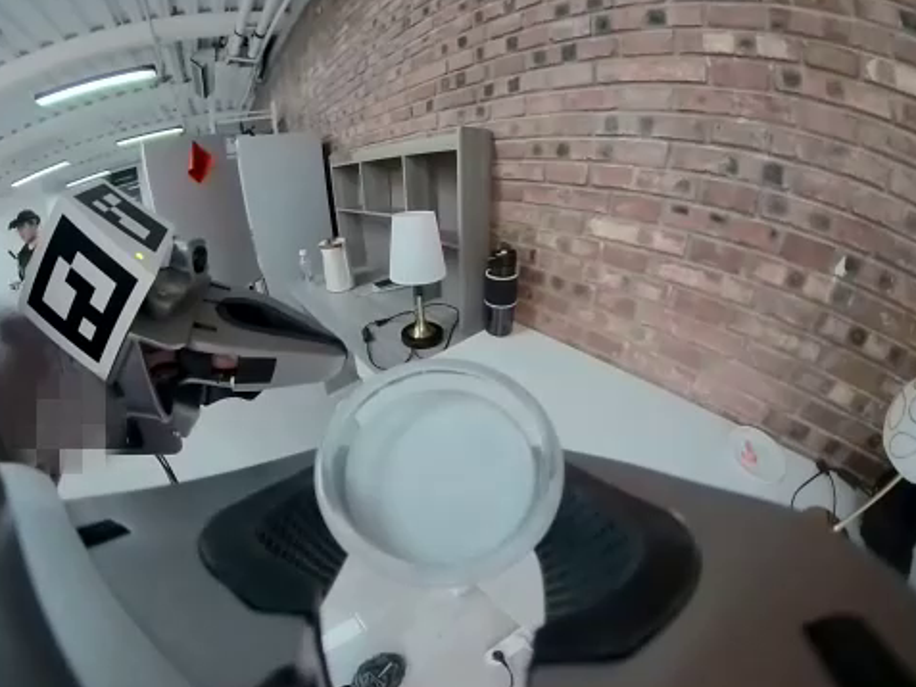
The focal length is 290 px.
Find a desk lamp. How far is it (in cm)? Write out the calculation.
Pixel: (419, 263)
Endpoints: (392, 280), (440, 280)
Apparent size = 440 - 392 = 48 px
True size ≈ 12.6 cm
Depth = focal length * true size / apparent size = 290 * 12.6 / 48 = 76.1 cm
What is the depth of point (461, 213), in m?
0.769
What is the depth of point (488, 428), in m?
0.072
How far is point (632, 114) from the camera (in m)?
0.466
